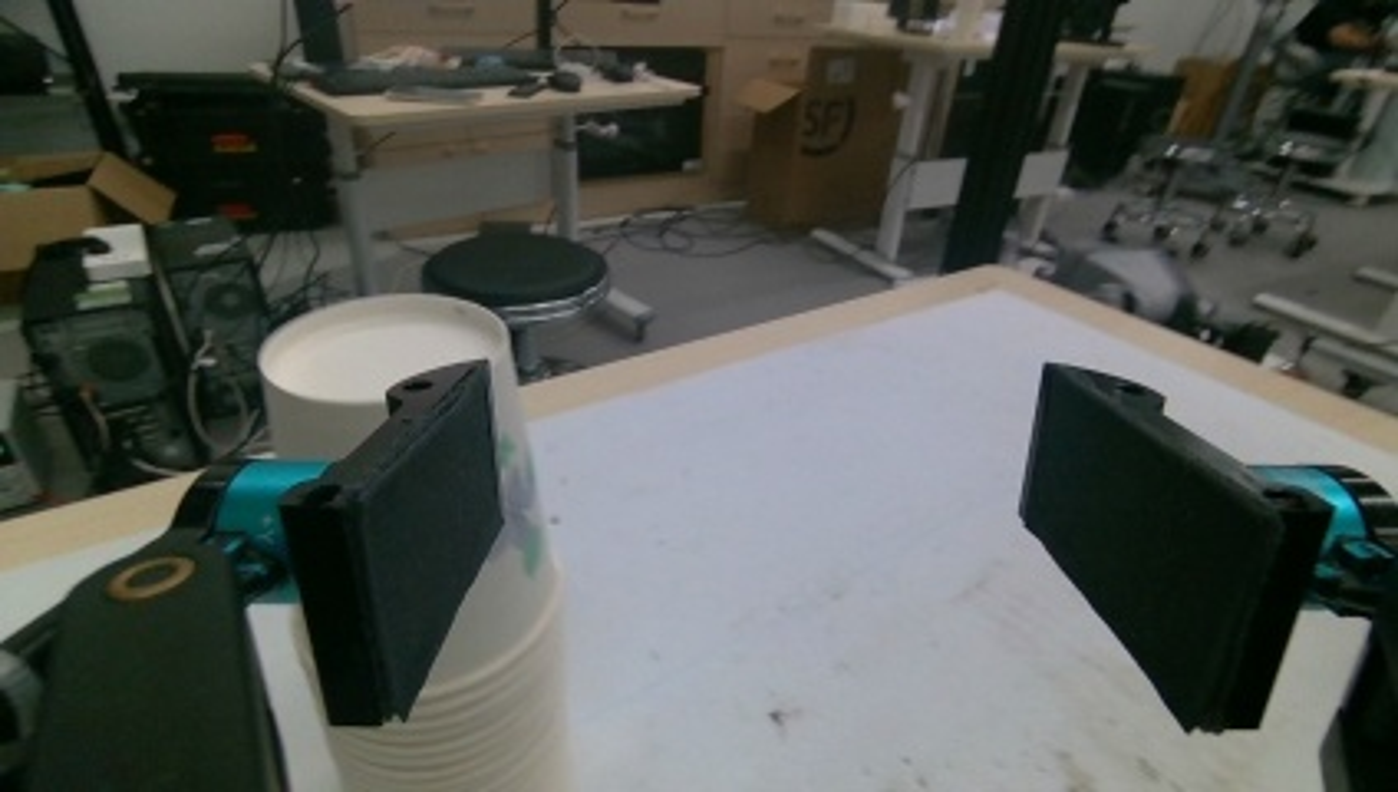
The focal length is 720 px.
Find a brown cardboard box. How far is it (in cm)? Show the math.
Location: (829, 120)
Edge pixels: (820, 47), (820, 222)
Apparent size = 222 - 47 = 175 px
True size ≈ 61.8 cm
Distance = focal length * true size / apparent size = 720 * 61.8 / 175 = 254.3 cm
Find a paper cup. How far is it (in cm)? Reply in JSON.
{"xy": [361, 344], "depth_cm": 16.0}
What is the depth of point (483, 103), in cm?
133.0
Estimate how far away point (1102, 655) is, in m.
0.323
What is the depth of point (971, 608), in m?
0.343
